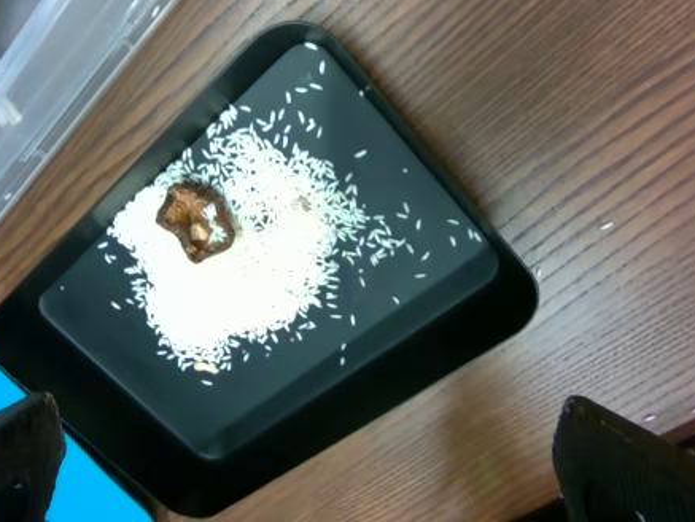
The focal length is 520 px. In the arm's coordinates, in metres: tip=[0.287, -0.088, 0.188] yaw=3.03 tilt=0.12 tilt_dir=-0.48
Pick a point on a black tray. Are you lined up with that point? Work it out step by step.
Black tray: pixel (194, 441)
Going straight down, the gripper lands at: (347, 162)
Error right in the picture ~ -0.100 m
Error up in the picture ~ -0.202 m
Picture right, in the arm's axes = (cos(yaw), sin(yaw)) = (cos(3.03), sin(3.03)) = (-0.994, 0.111)
Picture up, in the arm's axes = (-sin(yaw), cos(yaw)) = (-0.111, -0.994)
Move = error right * picture right + error up * picture up = -0.100 * (-0.994, 0.111) + (-0.202) * (-0.111, -0.994) = (0.122, 0.190) m
Goal = tip + move = (0.287, -0.088) + (0.122, 0.190) = (0.409, 0.102) m
Distance to move = sqrt(0.122**2 + 0.190**2) = 0.226 m
Lined up (within 0.02 m)? 0.226 >= 0.02, so no
